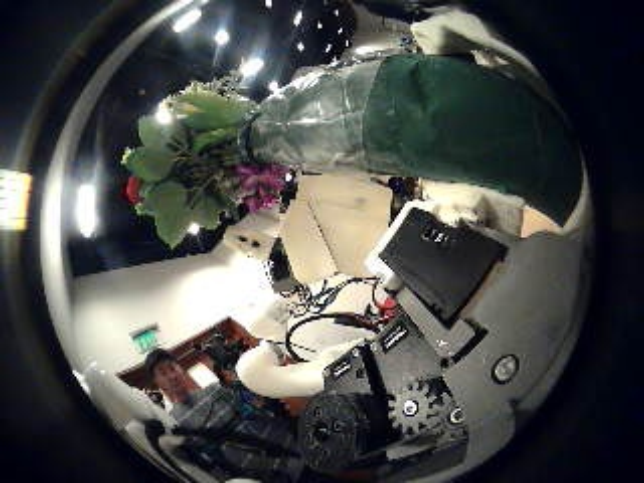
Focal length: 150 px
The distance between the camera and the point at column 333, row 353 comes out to 0.310 meters.
